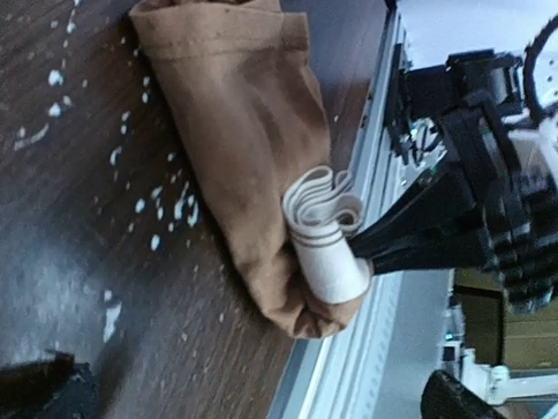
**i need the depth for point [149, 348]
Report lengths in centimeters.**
11.6 cm

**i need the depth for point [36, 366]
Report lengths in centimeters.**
8.2 cm

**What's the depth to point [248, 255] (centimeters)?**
15.1 cm

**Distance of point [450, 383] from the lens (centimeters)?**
8.4 cm

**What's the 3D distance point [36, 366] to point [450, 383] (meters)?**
0.106 m

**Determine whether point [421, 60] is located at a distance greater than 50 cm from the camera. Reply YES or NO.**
YES

